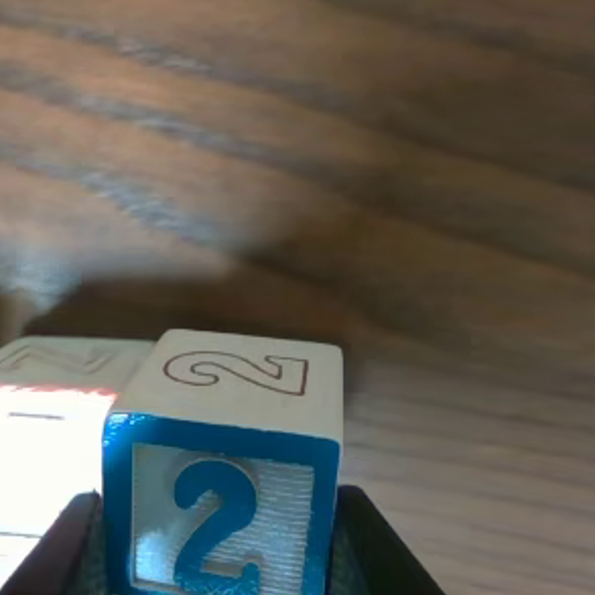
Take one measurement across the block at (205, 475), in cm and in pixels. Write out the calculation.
Physical size ≈ 2.9 cm
Endpoints: (105, 464), (333, 490)
Apparent size = √((333 - 105)² + (490 - 464)²) = 229 px
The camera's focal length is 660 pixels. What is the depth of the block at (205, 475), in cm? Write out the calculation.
Depth = focal length · physical size / apparent size = 660 · 2.9 / 229 = 8.4 cm
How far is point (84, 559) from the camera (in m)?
0.075
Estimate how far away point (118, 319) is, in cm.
12.9
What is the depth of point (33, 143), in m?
0.126
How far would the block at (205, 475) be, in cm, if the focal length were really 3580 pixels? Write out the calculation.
Depth = focal length · physical size / apparent size = 3580 · 2.9 / 229 = 45.3 cm
